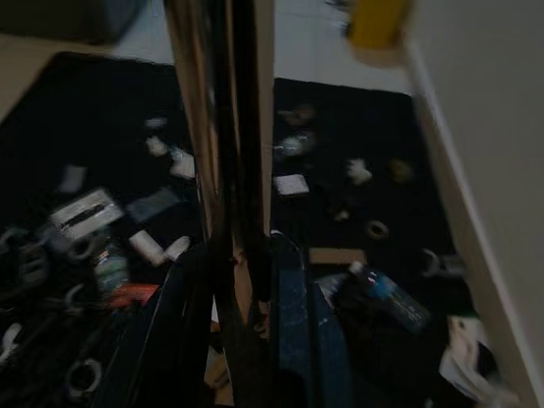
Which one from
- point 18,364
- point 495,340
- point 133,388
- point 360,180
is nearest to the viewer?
point 133,388

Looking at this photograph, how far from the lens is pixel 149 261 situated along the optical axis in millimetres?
851

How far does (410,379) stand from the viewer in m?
0.76

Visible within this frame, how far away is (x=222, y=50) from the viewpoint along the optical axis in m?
0.07

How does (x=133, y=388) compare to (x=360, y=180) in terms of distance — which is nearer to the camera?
(x=133, y=388)

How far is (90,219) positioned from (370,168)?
2.412 feet

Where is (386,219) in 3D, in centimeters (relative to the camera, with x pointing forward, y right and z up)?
(100.4, 29.2, -4.0)

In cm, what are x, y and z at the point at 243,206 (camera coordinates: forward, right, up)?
(8.2, -0.6, -0.1)

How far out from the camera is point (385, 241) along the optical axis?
961 millimetres

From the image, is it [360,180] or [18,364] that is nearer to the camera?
[18,364]

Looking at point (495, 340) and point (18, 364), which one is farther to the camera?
point (495, 340)

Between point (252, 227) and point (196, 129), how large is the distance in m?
0.02

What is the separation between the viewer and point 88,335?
73.7cm

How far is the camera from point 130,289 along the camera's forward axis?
2.589 ft

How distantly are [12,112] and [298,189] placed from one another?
32.40 inches

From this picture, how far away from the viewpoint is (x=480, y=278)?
893mm

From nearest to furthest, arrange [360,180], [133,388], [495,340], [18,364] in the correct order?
[133,388] → [18,364] → [495,340] → [360,180]

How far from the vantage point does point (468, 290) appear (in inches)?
35.84

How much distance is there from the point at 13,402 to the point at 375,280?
0.68 metres

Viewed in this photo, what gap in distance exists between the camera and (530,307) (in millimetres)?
767

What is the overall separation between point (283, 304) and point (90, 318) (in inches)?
31.27

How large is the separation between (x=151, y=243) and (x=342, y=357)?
0.85 meters

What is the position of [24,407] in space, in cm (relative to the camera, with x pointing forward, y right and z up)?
(63.5, -39.1, -32.2)
